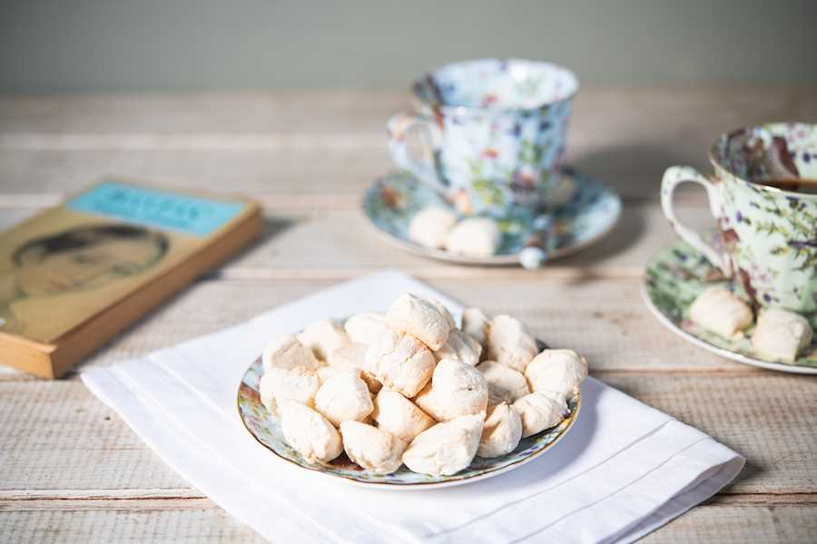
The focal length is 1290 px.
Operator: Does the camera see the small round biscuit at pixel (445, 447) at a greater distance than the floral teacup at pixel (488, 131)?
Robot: No
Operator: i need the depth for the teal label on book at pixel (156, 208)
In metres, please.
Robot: 0.771 m
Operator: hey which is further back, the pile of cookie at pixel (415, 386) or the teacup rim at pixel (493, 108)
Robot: The teacup rim
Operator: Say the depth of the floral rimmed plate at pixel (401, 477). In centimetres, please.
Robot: 52.7 cm
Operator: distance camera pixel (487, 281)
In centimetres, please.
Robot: 71.9 cm
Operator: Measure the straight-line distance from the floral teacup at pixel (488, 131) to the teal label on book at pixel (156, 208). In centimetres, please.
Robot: 20.4 cm
